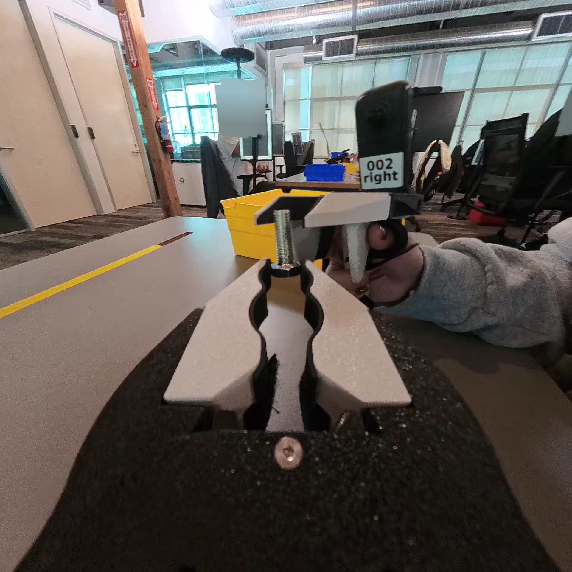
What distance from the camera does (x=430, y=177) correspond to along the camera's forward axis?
2836mm

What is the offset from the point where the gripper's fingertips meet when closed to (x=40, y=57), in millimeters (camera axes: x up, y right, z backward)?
(2756, -2970, -2756)

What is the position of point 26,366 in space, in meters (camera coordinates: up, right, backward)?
(-0.075, -0.241, -0.223)

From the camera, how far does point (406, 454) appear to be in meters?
0.050

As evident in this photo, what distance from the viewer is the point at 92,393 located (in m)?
0.197

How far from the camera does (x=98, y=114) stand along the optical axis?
3.591 meters

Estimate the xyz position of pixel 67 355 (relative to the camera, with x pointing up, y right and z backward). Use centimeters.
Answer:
(-6.8, -21.4, -23.5)

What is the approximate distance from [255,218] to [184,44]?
5842 millimetres

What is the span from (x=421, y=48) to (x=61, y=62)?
5777 mm

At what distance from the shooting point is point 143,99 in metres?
2.861

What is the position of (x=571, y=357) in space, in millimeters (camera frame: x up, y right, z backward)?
(-67, 269, -226)

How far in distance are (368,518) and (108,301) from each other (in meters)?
0.379

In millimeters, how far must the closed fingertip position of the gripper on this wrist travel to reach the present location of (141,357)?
183

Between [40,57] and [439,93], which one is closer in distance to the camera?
[40,57]

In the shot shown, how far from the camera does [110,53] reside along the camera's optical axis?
3.637 metres

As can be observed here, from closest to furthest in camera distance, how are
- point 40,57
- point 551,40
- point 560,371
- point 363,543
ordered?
point 363,543
point 560,371
point 40,57
point 551,40

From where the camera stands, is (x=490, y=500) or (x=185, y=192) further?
(x=185, y=192)

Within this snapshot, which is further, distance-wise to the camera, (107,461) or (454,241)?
(454,241)

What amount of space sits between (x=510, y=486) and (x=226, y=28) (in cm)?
601.9

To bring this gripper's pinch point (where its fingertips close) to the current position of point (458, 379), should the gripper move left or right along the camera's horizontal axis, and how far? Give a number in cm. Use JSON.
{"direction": "right", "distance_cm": 15.1}

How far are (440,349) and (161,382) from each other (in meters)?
0.265

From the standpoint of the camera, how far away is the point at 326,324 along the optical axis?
0.088 meters

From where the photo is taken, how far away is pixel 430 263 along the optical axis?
0.747 feet

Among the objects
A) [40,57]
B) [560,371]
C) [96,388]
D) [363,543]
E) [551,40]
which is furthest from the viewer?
[551,40]

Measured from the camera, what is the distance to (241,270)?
416 millimetres

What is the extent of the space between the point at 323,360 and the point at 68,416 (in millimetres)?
218

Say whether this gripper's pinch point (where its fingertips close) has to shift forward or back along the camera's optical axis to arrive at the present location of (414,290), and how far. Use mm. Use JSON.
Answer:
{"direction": "forward", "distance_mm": 90}
